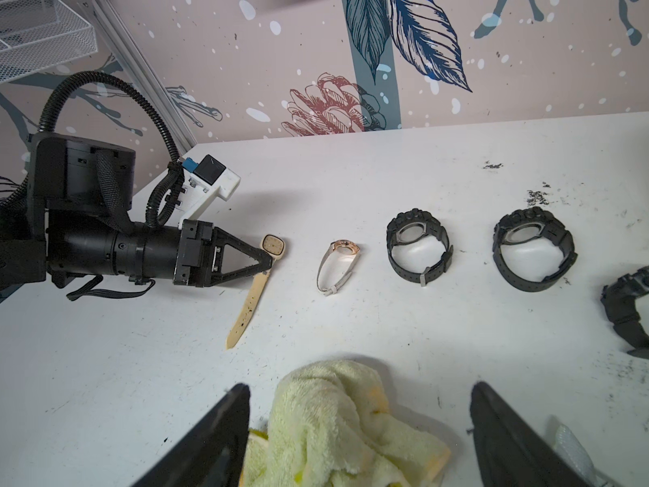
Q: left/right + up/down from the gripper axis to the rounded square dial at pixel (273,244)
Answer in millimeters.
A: Left by 124 mm, down by 86 mm.
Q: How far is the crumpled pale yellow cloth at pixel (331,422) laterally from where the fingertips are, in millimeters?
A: Left by 18 mm.
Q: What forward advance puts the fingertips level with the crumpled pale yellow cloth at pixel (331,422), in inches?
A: Approximately 1.5 in.
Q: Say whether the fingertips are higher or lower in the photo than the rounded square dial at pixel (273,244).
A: Lower.
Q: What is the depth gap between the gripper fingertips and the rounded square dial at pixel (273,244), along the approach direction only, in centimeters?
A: Approximately 27.4 cm.
